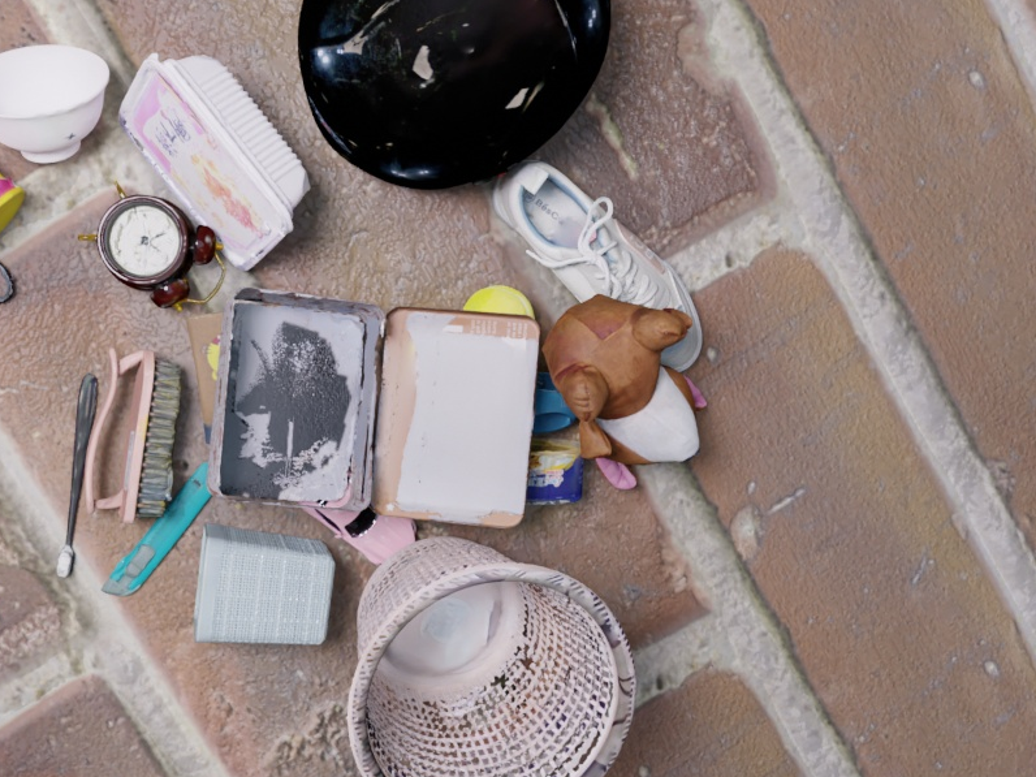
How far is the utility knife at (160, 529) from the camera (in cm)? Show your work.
Edge pixels: (208, 465), (103, 592)
Actual span parallel to the image plane ~ 14.5 cm
Span in the image = sqrt((208 - 103)**2 + (592 - 465)**2) = 165 px
Focal length ~ 1190 px
Distance = focal length * actual span / span in the image = 1190 * 14.5 / 165 = 104.6 cm
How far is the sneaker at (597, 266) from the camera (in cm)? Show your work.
Edge pixels: (507, 174), (699, 355)
Actual span parallel to the image plane ~ 22.9 cm
Span in the image = sqrt((699 - 507)**2 + (355 - 174)**2) = 264 px
Distance = focal length * actual span / span in the image = 1190 * 22.9 / 264 = 103.2 cm
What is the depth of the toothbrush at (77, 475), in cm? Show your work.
Edge pixels: (90, 373), (65, 577)
Actual span parallel to the image plane ~ 18.0 cm
Span in the image = sqrt((90 - 65)**2 + (577 - 373)**2) = 206 px
Distance = focal length * actual span / span in the image = 1190 * 18.0 / 206 = 104.0 cm
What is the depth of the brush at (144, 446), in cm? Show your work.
Edge pixels: (140, 351), (125, 522)
Actual span parallel to the image plane ~ 14.7 cm
Span in the image = sqrt((140 - 125)**2 + (522 - 351)**2) = 172 px
Distance = focal length * actual span / span in the image = 1190 * 14.7 / 172 = 101.7 cm
